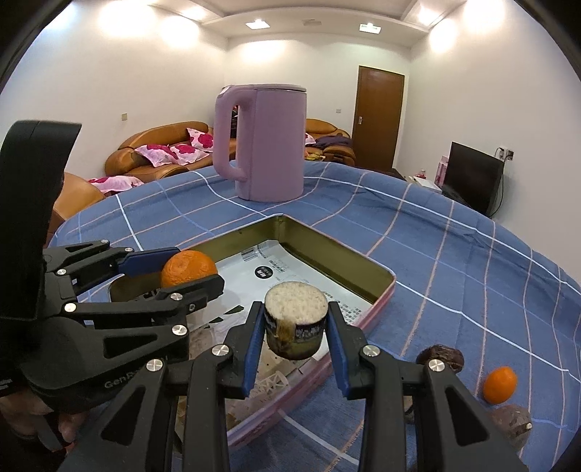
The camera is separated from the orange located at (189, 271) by 0.15 m.
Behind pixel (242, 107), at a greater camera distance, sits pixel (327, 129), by 3.11 m.
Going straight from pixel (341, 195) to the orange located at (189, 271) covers 0.33 m.
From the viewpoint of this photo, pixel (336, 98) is 3.34 m away.
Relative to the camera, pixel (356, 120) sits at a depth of 3.51 m.
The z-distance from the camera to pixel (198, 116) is 3.10 m.
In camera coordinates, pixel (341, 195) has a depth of 0.41 m.
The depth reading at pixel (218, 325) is 0.17 m.
